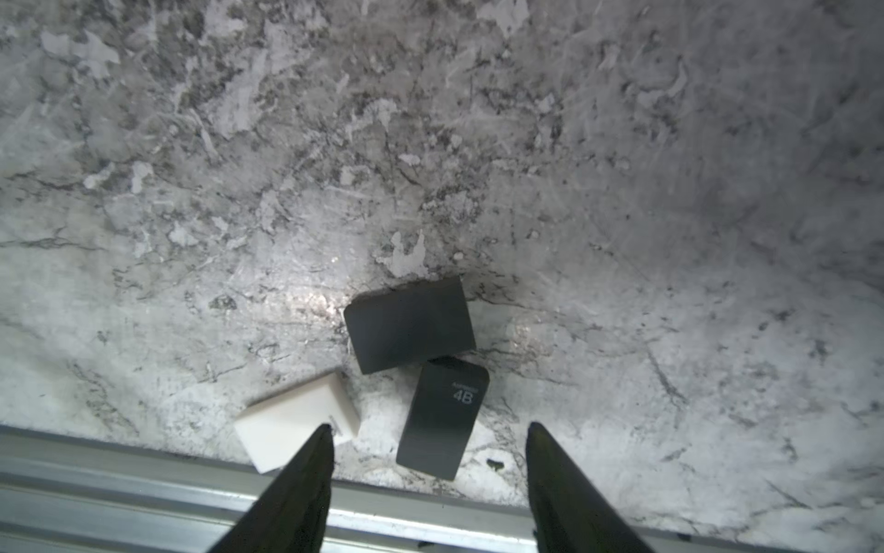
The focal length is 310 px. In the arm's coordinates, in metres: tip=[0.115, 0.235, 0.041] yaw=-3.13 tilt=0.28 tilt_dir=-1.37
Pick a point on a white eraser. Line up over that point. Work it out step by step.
White eraser: at (292, 431)
Where the gripper would land: (436, 400)
Offset right in the image ≈ -0.057 m
Offset up in the image ≈ -0.015 m
Image right, in the arm's axes = (cos(yaw), sin(yaw)) = (cos(-3.13), sin(-3.13)) = (-1.000, -0.012)
Image up, in the arm's axes = (-sin(yaw), cos(yaw)) = (0.012, -1.000)
Move = offset right * image right + offset up * image up = -0.057 * (-1.000, -0.012) + (-0.015) * (0.012, -1.000) = (0.057, 0.016) m
Target = tip + move = (0.115, 0.235) + (0.057, 0.016) = (0.172, 0.251) m
Distance to move = sqrt(0.057^2 + 0.016^2) = 0.059 m
Lined up before the move (within 0.02 m)? 0.059 >= 0.02, so no
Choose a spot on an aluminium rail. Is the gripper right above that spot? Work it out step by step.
Aluminium rail: at (144, 479)
Where the gripper would land: (436, 400)
Offset right in the image ≈ -0.137 m
Offset up in the image ≈ -0.049 m
Image right, in the arm's axes = (cos(yaw), sin(yaw)) = (cos(-3.13), sin(-3.13)) = (-1.000, -0.012)
Image up, in the arm's axes = (-sin(yaw), cos(yaw)) = (0.012, -1.000)
Move = offset right * image right + offset up * image up = -0.137 * (-1.000, -0.012) + (-0.049) * (0.012, -1.000) = (0.136, 0.051) m
Target = tip + move = (0.115, 0.235) + (0.136, 0.051) = (0.251, 0.286) m
Distance to move = sqrt(0.136^2 + 0.051^2) = 0.145 m
Lined up (within 0.02 m)? 0.145 >= 0.02, so no
